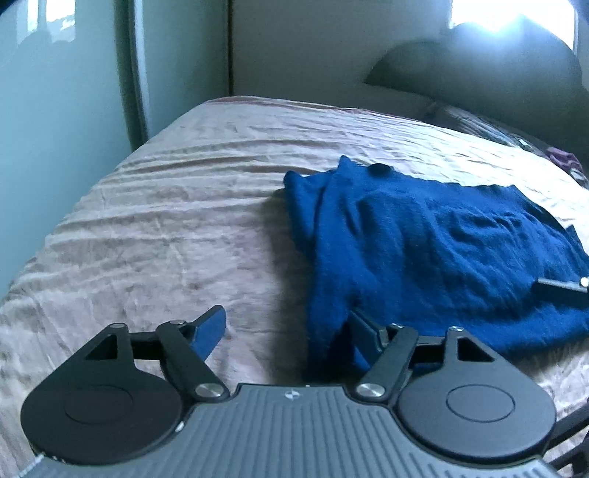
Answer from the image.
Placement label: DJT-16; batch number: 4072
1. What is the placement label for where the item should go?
The placement label is DJT-16.
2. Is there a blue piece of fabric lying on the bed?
Yes, a blue piece of fabric is lying on the bed.
3. depth check: the surface at x=146, y=230 vs the surface at x=333, y=261, which is farther
The surface at x=146, y=230 lies farther out.
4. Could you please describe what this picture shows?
The picture shows a blue cloth item spread on a bed with a pale, ribbed cover, with dark gripper parts in the foreground and a bright window in the background.
5. Distance of the blue garment near x=423, y=250 from the lens?
The camera is 196mm from the blue garment near x=423, y=250.
6. Please compute the straight-line distance between the surface at x=394, y=363 and the blue garment near x=423, y=250.
Estimated: 147mm.
